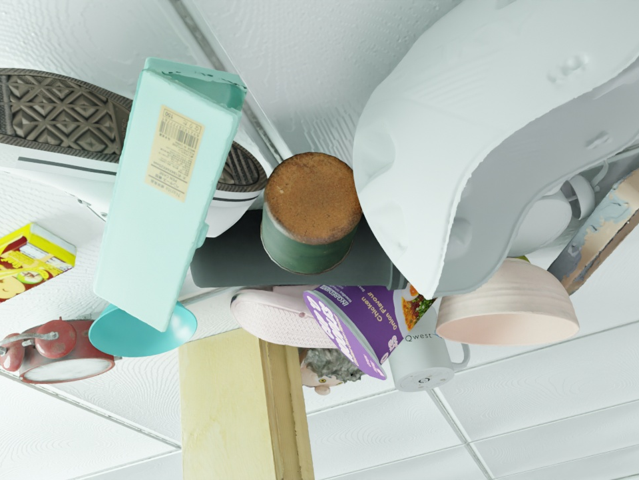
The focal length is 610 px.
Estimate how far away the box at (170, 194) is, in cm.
41.6
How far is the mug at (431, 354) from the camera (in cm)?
86.2
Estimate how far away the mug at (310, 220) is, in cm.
52.1
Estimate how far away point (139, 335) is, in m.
0.69
